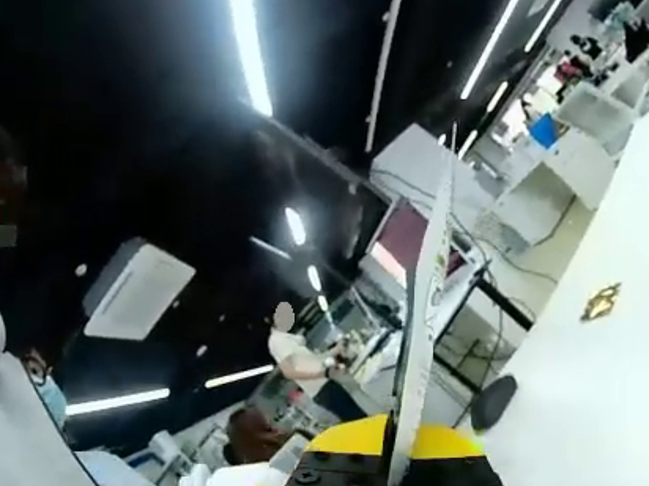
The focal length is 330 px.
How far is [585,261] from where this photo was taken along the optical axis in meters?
0.471

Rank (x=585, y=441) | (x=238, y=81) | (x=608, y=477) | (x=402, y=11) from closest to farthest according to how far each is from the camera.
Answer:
(x=608, y=477)
(x=585, y=441)
(x=238, y=81)
(x=402, y=11)

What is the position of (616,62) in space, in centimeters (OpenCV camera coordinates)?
(249.1, -177.2, 180.0)

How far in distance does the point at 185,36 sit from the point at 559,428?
7.406ft

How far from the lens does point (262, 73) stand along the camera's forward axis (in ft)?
6.572

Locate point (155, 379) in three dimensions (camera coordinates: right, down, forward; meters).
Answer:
(-2.389, 1.752, 3.837)

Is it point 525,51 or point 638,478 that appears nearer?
point 638,478

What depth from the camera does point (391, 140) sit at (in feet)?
16.163

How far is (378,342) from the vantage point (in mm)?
1459

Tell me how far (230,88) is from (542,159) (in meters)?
2.574

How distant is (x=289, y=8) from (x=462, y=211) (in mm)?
3338

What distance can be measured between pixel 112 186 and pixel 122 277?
668mm

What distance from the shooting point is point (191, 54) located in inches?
67.66

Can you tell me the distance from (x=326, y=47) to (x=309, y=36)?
273 millimetres

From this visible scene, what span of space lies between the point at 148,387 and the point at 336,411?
3123mm

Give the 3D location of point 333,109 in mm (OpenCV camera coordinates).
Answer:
(47, -1455, 3428)

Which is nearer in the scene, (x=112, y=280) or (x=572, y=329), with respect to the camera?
(x=572, y=329)

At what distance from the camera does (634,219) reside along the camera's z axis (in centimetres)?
38.1

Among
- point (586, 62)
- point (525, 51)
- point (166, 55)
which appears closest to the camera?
point (166, 55)

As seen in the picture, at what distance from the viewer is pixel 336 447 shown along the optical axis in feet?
0.267

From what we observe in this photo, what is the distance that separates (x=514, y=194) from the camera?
3123 mm

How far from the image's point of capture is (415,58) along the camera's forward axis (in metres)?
3.555

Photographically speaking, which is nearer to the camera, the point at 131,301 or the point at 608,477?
the point at 608,477
